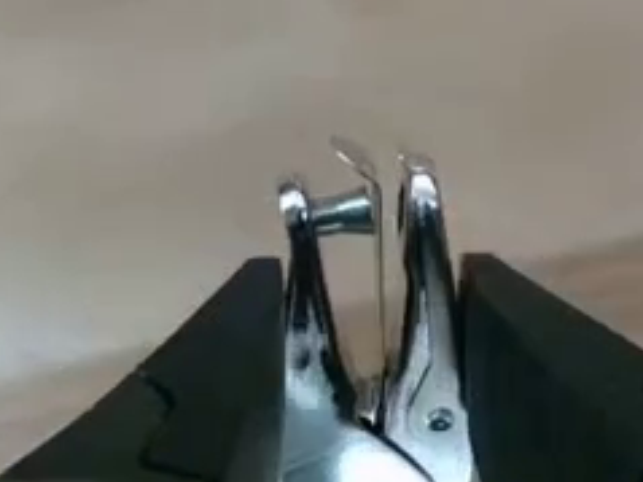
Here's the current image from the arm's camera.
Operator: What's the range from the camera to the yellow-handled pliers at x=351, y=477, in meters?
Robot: 0.114 m
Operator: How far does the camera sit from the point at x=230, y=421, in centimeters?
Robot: 6.9 cm
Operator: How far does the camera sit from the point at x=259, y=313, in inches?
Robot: 3.6 in
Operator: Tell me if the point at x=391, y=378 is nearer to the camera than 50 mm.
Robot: no
